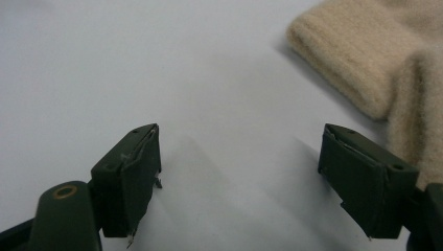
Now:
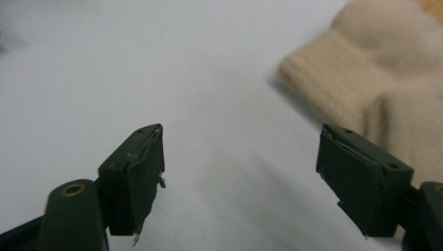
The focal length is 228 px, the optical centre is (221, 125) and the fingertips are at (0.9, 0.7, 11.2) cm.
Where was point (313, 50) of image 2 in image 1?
[330, 7]
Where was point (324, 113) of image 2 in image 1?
[342, 78]
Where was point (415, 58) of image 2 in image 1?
out of view
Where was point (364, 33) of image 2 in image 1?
out of view
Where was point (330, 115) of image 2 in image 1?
[350, 80]
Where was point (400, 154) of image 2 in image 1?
[437, 121]
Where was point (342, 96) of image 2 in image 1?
[364, 58]
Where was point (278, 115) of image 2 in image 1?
[288, 83]
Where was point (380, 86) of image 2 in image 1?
[411, 46]
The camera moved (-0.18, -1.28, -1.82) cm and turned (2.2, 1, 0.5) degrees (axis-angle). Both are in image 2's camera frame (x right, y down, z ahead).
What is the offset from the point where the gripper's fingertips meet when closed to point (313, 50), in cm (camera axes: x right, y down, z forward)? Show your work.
Match in image 1: (330, 7)
Lens distortion: small
With the camera's turn undone = (330, 7) rotated by (-2.2, -1, -0.5) degrees = (322, 18)
Shift in y = 18 - 50 = -32 px
Pixels from centre = 18 - 125 = -107 px
Depth = (focal length × move down - pixels from centre × move ahead) / shift = (228 × (-1.28) - (-107) × (-1.82)) / (-32) = (-291.84 - 194.74) / (-32) = -486.58 / (-32) = 15.2 cm
Right of the camera = (x - centre x) × depth / focal length = (313 - 221) × 15.2 / 228 = 6.1 cm
Down from the camera = (y - centre y) × depth / focal length = (50 - 125) × 15.2 / 228 = -5.0 cm
Offset = (right, down, depth) - fingertips = (6.1, -5.0, 15.2) - (0.9, 0.7, 11.2) = (5.2, -5.7, 4.0) cm
Between the fingers? no
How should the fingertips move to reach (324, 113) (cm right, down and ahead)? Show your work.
Match in image 1: (342, 78)
Lens distortion: small
With the camera's turn undone = (342, 78) rotated by (-2.2, -1, -0.5) degrees = (336, 86)
Shift in y = 86 - 113 = -27 px
Pixels from centre = 86 - 125 = -39 px
Depth = (focal length × move down - pixels from centre × move ahead) / shift = (228 × (-1.28) - (-39) × (-1.82)) / (-27) = (-291.84 - 70.98) / (-27) = -362.82 / (-27) = 13.4 cm
Right of the camera = (x - centre x) × depth / focal length = (324 - 221) × 13.4 / 228 = 6.1 cm
Down from the camera = (y - centre y) × depth / focal length = (113 - 125) × 13.4 / 228 = -0.7 cm
Offset = (right, down, depth) - fingertips = (6.1, -0.7, 13.4) - (0.9, 0.7, 11.2) = (5.2, -1.4, 2.2) cm
Between the fingers? no
